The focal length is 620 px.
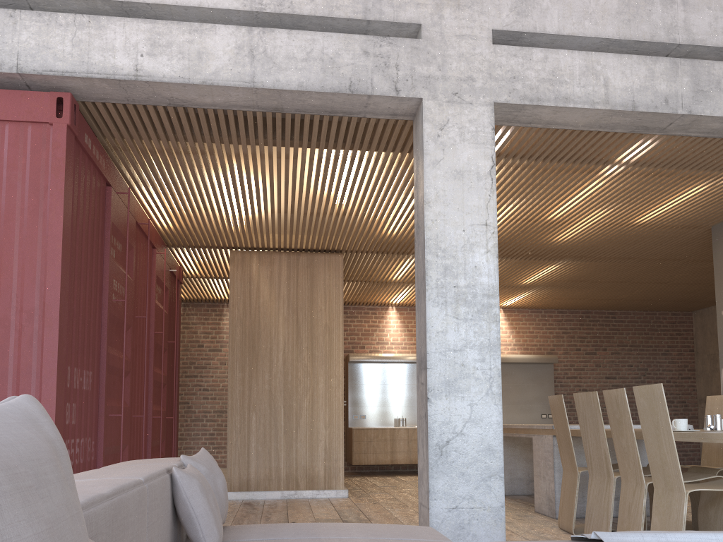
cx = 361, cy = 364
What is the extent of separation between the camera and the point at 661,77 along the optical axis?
15.3 feet

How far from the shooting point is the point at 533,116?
4685 millimetres

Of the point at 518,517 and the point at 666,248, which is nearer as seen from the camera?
the point at 518,517

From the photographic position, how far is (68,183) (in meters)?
4.20

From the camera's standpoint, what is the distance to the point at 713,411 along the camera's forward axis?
5.75 metres

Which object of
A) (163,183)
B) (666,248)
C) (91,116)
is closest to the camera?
(91,116)

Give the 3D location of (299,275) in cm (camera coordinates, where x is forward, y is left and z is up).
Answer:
(813, 81, 116)

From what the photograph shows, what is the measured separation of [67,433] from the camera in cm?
429

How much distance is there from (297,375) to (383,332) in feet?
14.8

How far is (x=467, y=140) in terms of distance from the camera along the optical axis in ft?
14.5

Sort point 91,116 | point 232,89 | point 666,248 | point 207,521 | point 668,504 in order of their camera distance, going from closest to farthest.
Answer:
point 207,521 < point 668,504 < point 232,89 < point 91,116 < point 666,248

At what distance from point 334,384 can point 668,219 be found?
4.43 meters

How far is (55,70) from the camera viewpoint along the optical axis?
4.09 meters

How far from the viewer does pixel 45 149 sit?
4162 millimetres

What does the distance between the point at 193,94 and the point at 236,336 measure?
3948 millimetres

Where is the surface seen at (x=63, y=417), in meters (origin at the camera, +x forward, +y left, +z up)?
(4.13, 1.99, -0.36)

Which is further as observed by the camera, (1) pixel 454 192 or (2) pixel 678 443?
(2) pixel 678 443

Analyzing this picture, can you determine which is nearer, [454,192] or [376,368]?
[454,192]

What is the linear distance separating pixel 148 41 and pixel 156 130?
0.91 meters

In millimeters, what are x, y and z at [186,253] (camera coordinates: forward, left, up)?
(8466, 2399, 1522)

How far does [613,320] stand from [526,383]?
2.55 meters

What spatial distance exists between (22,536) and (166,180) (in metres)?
5.87

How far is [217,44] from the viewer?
13.9ft
